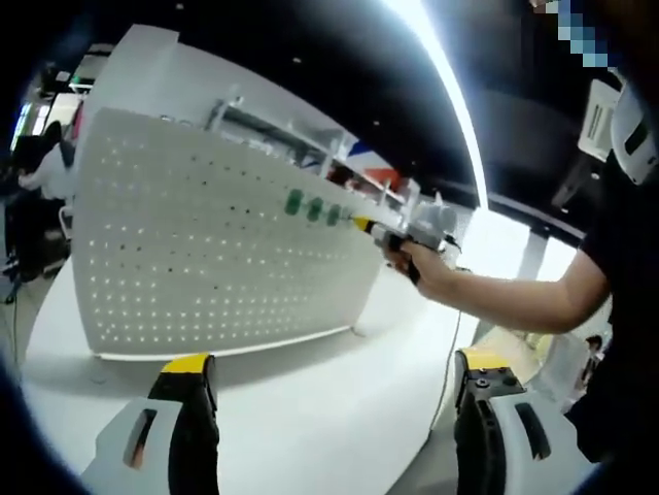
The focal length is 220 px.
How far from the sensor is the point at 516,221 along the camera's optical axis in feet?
12.88

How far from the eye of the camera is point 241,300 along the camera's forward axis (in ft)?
1.16

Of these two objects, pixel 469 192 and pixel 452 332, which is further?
pixel 469 192

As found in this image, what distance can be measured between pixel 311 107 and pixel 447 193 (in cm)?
390.5

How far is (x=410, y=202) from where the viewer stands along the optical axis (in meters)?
4.76

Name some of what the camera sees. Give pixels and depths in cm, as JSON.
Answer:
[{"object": "white table", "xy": [340, 402], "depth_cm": 34.5}, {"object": "white pegboard", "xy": [206, 248], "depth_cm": 27.7}]

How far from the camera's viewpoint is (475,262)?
4.50m

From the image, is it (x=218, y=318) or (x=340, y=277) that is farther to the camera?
(x=340, y=277)

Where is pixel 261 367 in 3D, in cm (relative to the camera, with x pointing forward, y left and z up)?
(37.1, 14.2, -22.6)

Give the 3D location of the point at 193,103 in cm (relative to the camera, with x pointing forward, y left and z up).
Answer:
(168.0, 160.2, 169.8)

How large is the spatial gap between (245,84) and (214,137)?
9.215 ft

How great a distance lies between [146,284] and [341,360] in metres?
0.44

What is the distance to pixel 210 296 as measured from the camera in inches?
12.02

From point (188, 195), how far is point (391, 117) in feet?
11.29

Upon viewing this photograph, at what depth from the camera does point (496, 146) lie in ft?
7.44

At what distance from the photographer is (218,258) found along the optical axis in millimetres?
297

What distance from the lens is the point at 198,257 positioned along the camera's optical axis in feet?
0.89

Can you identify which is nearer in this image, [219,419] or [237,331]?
[219,419]
